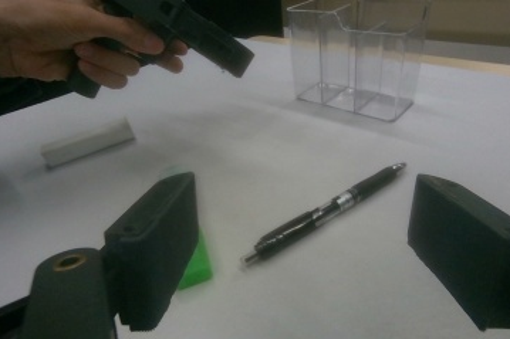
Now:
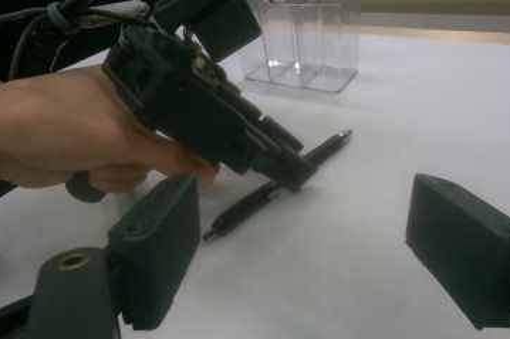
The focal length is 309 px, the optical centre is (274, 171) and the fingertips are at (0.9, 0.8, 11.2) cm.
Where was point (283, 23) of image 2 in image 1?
[342, 46]
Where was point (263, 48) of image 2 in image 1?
[319, 70]
